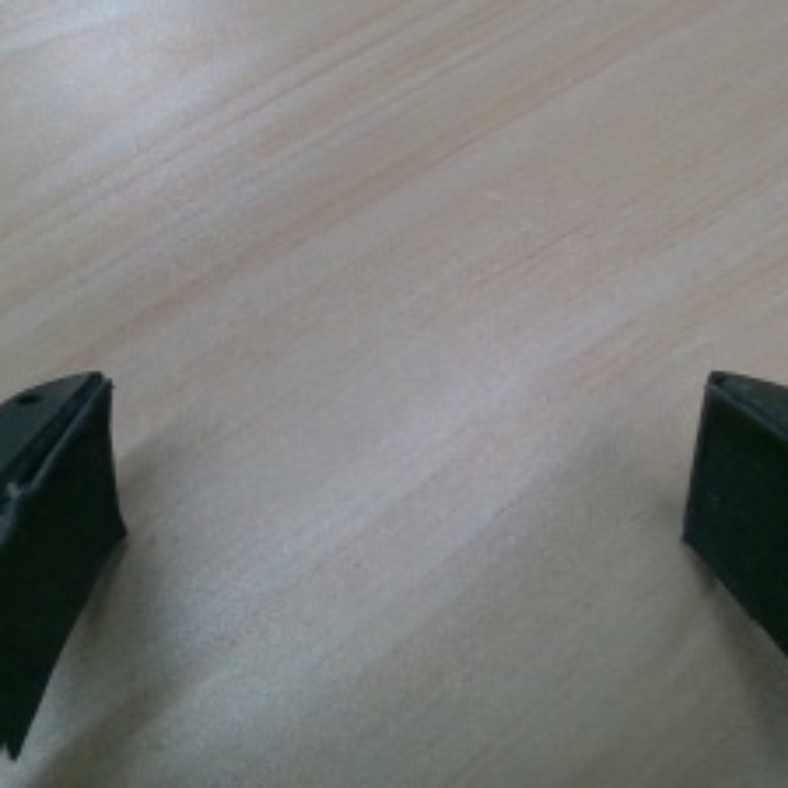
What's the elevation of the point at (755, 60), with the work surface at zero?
0.0 cm
